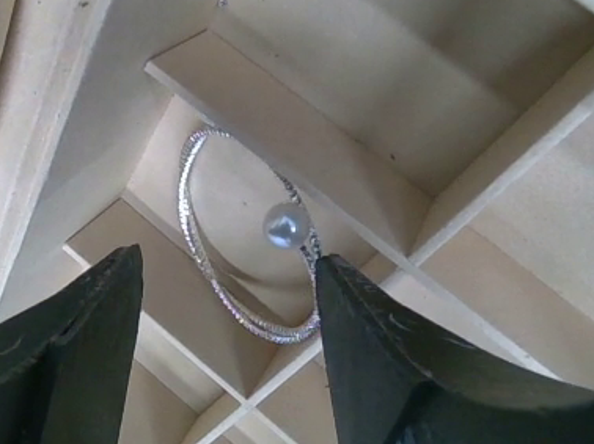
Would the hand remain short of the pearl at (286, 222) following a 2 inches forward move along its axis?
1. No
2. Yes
1
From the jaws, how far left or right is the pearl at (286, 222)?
right by 1.8 centimetres
